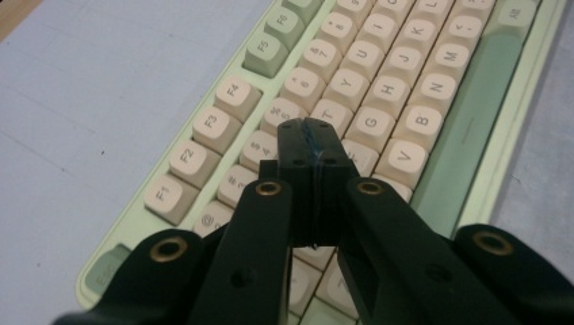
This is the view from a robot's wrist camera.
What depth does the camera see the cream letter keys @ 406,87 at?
It's roughly 13.6 centimetres from the lens.
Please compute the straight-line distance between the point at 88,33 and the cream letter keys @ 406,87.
About 25.1 centimetres apart.
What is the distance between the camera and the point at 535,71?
Roughly 13.7 centimetres from the viewpoint.
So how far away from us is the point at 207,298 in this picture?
4.8 centimetres or so.
